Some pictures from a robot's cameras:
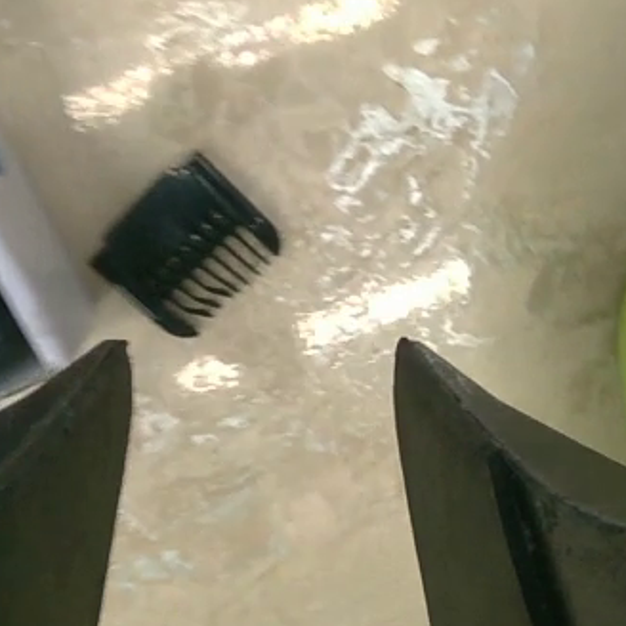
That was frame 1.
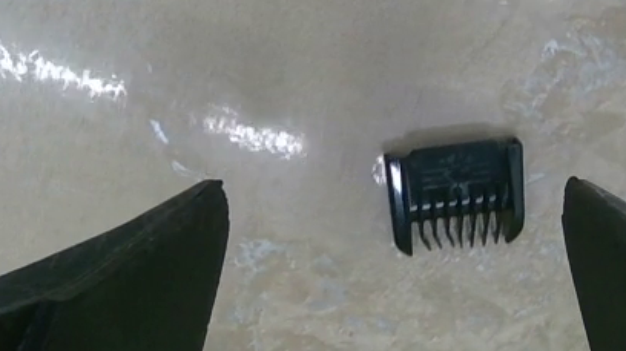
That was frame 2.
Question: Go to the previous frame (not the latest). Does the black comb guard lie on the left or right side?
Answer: left

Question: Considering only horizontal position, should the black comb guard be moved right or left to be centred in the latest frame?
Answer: left

